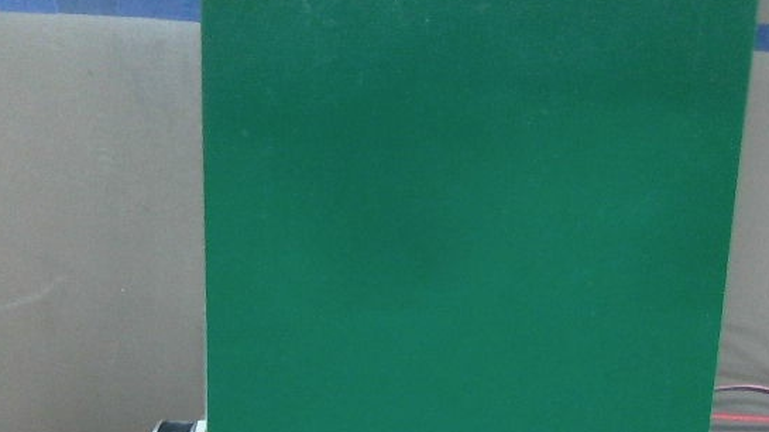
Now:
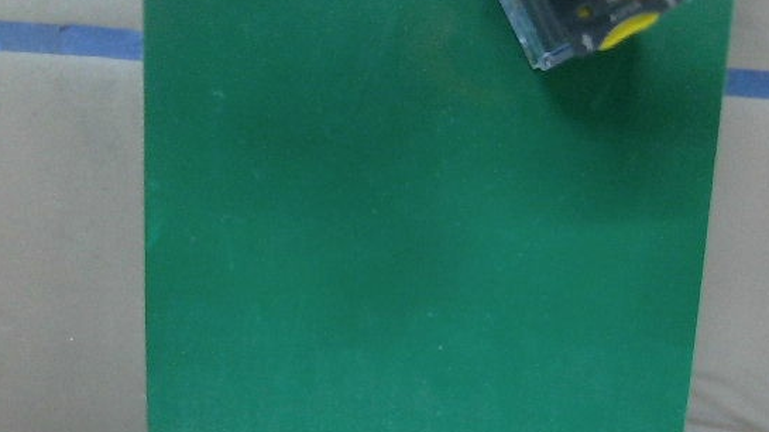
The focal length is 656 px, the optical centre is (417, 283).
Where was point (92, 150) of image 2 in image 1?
[144, 108]
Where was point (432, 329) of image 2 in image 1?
[473, 261]
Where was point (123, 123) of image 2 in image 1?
[173, 82]
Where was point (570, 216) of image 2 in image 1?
[607, 151]
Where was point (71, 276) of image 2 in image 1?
[123, 229]
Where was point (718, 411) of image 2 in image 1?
[749, 364]
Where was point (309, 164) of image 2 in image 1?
[358, 102]
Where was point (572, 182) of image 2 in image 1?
[608, 118]
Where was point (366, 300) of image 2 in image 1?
[410, 232]
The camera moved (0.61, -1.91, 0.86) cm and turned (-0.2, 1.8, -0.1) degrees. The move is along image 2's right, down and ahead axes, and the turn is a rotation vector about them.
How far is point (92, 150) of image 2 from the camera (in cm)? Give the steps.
In image 1: (144, 108)
Lens distortion: small
Corrected for the turn = (144, 108) rotated by (0.2, -1.8, 0.1) degrees = (120, 103)
Disparity in y = 103 − 150 = -47 px
Pixels from centre = 103 − 283 = -180 px
Depth = (focal length × move down − pixels from centre × move ahead) / disparity = (656 × (-1.91) − (-180) × 0.86) / (-47) = (-1252.96 − (-154.8)) / (-47) = -1098.16 / (-47) = 23.4 cm
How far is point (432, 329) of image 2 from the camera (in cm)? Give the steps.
In image 1: (473, 261)
Lens distortion: small
Corrected for the turn = (473, 261) rotated by (0.2, -1.8, 0.1) degrees = (452, 259)
Disparity in y = 259 − 329 = -70 px
Pixels from centre = 259 − 283 = -24 px
Depth = (focal length × move down − pixels from centre × move ahead) / disparity = (656 × (-1.91) − (-24) × 0.86) / (-70) = (-1252.96 − (-20.64)) / (-70) = -1232.32 / (-70) = 17.6 cm
